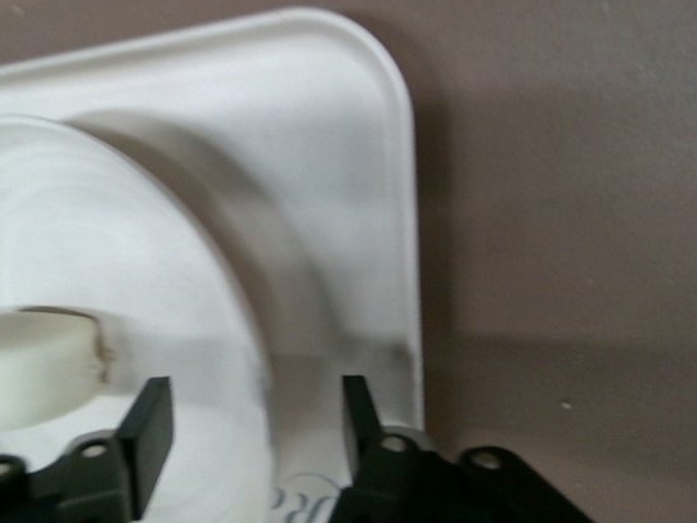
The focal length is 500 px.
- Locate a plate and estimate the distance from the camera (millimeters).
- 67,216, 199 millimetres
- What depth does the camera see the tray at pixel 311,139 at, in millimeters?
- 158 millimetres
